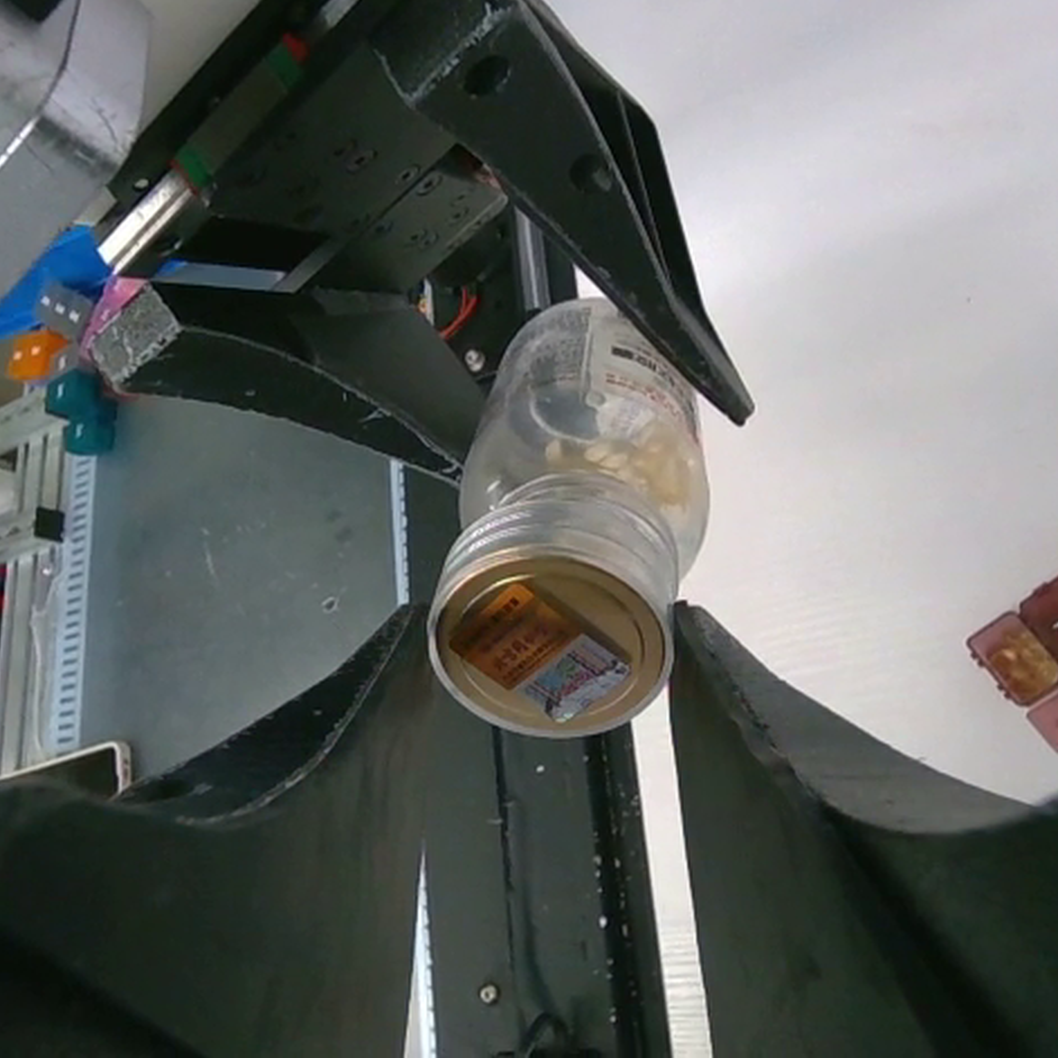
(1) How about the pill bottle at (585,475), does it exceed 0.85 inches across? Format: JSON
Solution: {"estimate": true}
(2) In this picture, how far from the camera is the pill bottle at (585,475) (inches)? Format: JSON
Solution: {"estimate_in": 5.9}
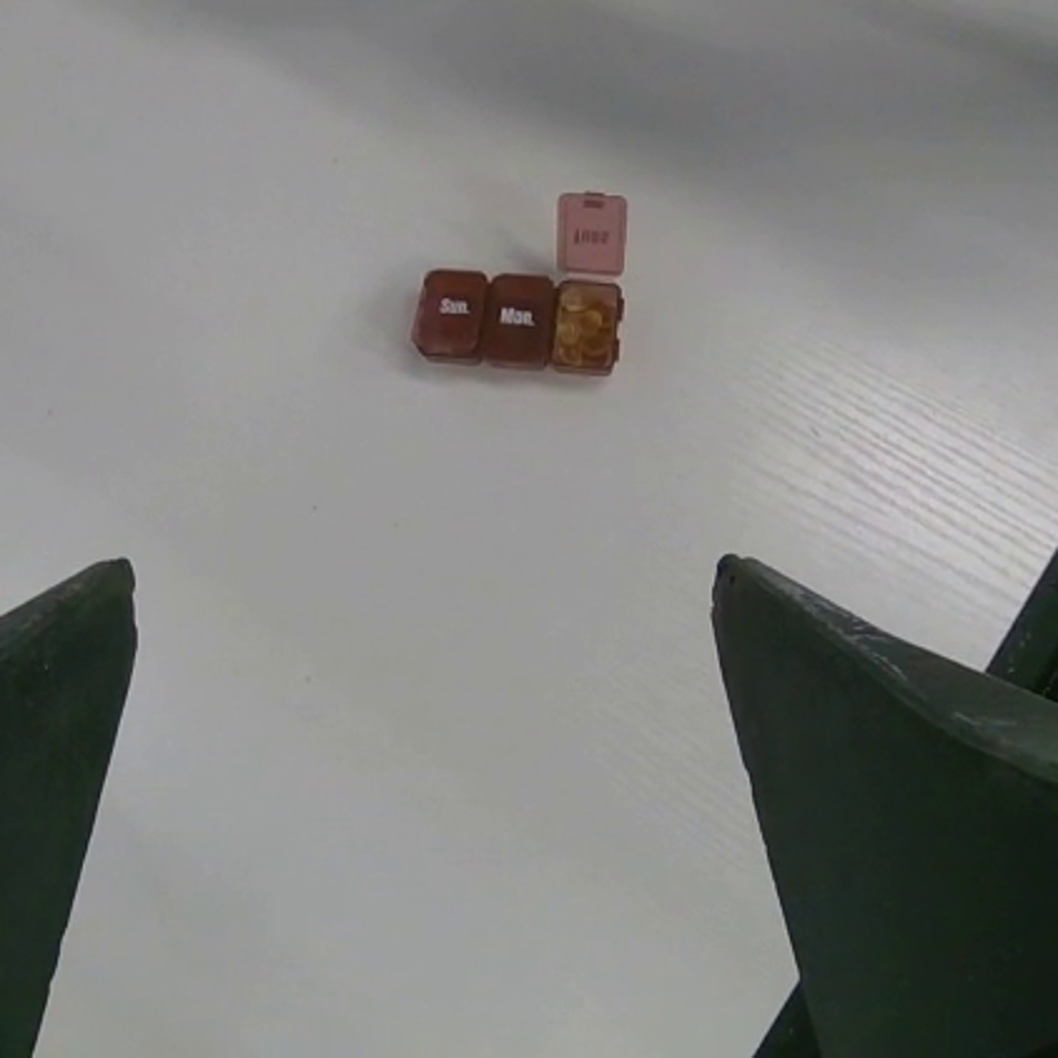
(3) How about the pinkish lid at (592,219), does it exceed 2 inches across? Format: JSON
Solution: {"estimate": false}
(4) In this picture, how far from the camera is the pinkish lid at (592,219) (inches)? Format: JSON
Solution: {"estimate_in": 15.5}
